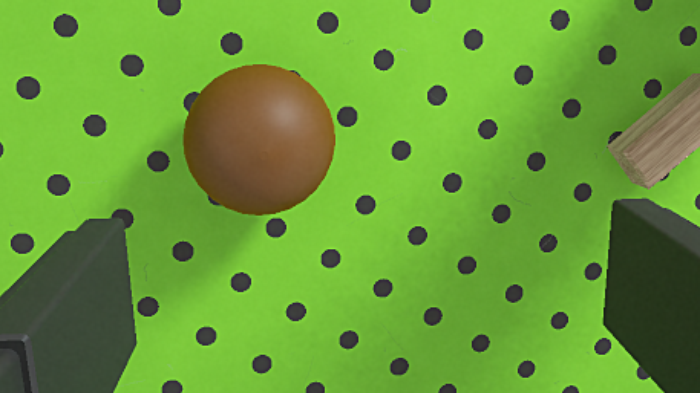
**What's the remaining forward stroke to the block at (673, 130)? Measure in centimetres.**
It's 15.8 centimetres.

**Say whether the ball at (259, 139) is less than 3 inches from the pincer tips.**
nope

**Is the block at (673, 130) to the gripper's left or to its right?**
Easy: right.

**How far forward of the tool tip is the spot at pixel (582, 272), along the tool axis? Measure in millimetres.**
165 millimetres in the pointing direction.

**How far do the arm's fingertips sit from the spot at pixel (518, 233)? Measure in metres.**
Something like 0.194 metres.

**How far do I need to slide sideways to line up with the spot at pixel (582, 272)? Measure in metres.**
Probably 0.121 metres right.

